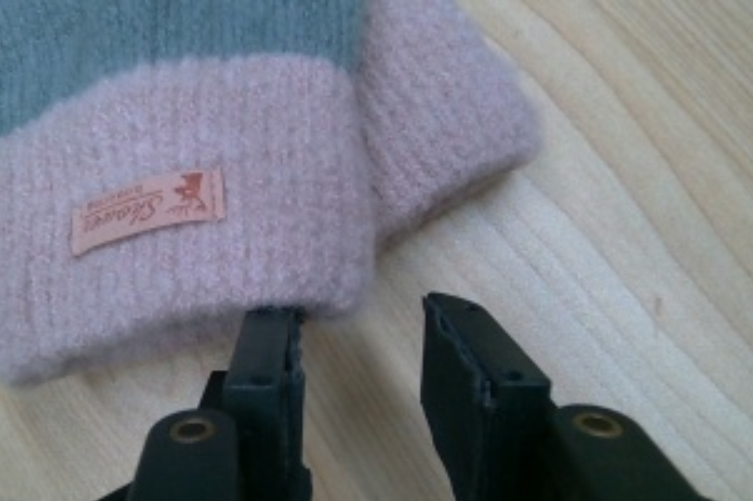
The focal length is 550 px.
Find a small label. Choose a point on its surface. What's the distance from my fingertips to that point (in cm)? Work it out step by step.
Where the fingertips would meet: pixel (357, 332), depth ≈ 11.2 cm
Small label: pixel (173, 199), depth ≈ 10.3 cm
Ahead = object depth - fingertip depth = 10.3 - 11.2 = -0.9 cm
Right of the fingertips ≈ -3.5 cm
Down from the fingertips ≈ -2.6 cm
Distance = √(ahead² + right² + down²) = √((-0.9)² + (-3.5)² + (-2.6)²) = 4.5 cm
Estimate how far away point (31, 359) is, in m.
0.107
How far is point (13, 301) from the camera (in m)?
0.108
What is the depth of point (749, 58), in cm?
13.8
